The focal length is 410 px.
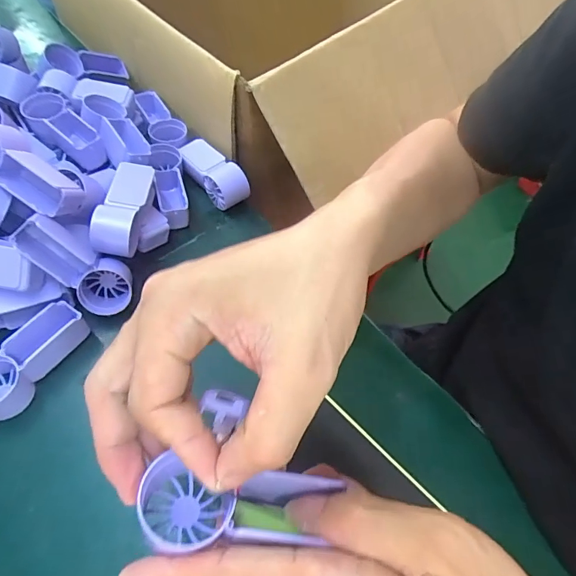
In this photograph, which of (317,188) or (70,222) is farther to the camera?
(317,188)

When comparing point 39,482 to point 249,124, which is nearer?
point 39,482

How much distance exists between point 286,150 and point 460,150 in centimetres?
15.7

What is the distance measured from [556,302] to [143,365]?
10.42 inches

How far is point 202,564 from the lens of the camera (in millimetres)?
156

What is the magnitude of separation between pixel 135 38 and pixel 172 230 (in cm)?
24.4

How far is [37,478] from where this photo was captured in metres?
0.289

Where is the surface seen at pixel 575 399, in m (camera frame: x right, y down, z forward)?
(0.188, 0.073, 0.269)

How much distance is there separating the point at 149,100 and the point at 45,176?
0.211 metres

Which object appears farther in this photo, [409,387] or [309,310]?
[409,387]

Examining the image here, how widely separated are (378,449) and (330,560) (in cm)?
16.5

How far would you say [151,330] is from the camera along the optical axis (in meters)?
0.153

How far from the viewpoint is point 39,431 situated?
1.001 feet

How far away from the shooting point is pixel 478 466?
0.311 metres

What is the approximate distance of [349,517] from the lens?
0.164 meters

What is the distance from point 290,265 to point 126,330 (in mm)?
78

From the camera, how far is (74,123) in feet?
1.346

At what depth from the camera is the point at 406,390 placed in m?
0.339

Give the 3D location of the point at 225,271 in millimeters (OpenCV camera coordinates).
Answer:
(-24, -7, 160)

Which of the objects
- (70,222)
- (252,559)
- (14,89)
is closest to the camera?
(252,559)

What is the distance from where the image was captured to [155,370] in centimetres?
15.4

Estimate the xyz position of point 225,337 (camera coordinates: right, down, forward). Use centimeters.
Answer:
(-2.4, 1.9, 15.9)

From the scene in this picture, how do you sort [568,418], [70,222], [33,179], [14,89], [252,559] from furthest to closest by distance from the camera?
[14,89], [70,222], [33,179], [568,418], [252,559]
